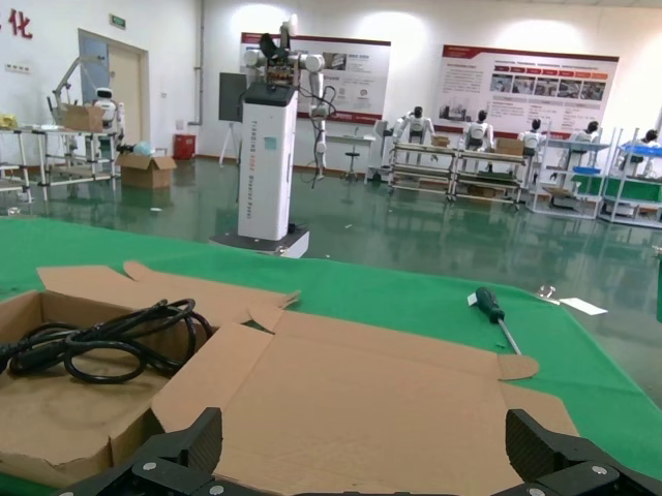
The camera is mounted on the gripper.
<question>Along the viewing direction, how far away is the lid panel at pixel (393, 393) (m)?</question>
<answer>0.401 m</answer>
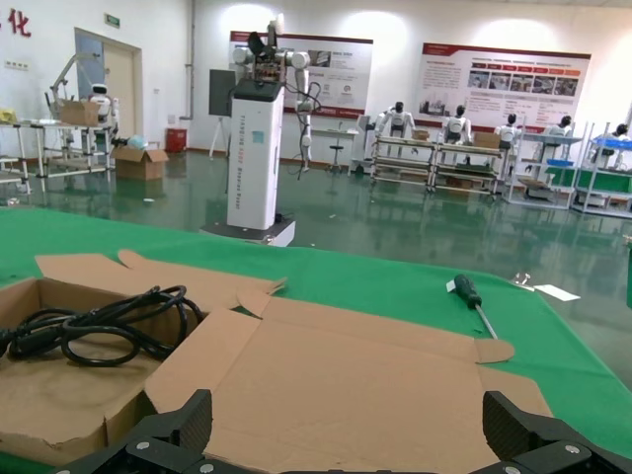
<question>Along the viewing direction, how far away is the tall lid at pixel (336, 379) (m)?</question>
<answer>0.385 m</answer>
